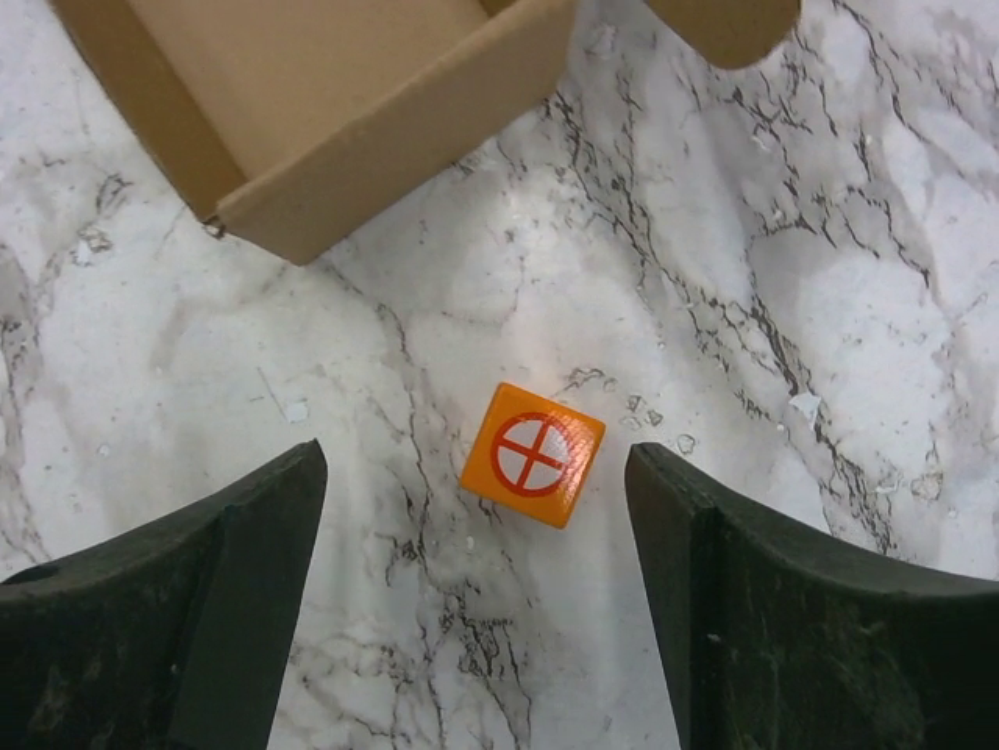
How far in front of the tool tip does the box near (289, 116) sit along the approach axis, ignoring sideways offset?
Something like 93 millimeters.

Is it a move to the right to line the TCP up with the box near (289, 116)? (Y/N)
N

